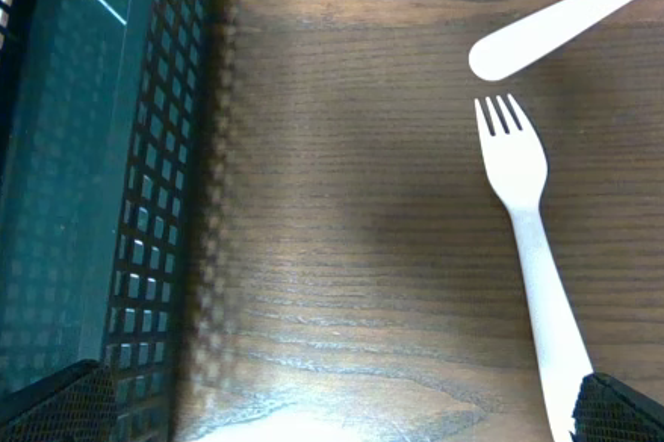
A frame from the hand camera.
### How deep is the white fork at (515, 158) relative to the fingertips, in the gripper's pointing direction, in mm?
136mm

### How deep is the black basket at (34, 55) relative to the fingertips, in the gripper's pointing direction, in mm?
199mm

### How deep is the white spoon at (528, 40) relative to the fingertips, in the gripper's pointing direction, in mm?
176mm

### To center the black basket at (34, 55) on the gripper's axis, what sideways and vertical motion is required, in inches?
left 6.4in, then up 1.8in

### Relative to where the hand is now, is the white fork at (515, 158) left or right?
right

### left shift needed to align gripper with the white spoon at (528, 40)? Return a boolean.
false

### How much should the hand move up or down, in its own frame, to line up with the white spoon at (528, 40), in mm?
up 55mm

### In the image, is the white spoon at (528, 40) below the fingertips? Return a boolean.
false

